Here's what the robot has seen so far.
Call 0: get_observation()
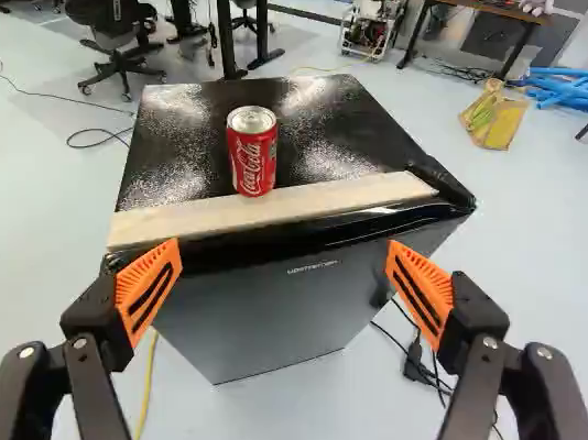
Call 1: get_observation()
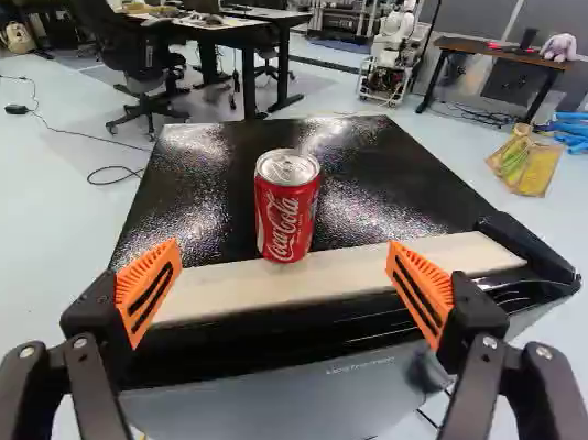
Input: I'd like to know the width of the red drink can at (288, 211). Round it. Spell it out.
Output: Two inches
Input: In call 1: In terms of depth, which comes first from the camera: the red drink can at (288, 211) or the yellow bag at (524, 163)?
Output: The red drink can
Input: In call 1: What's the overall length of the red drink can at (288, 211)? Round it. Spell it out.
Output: Four inches
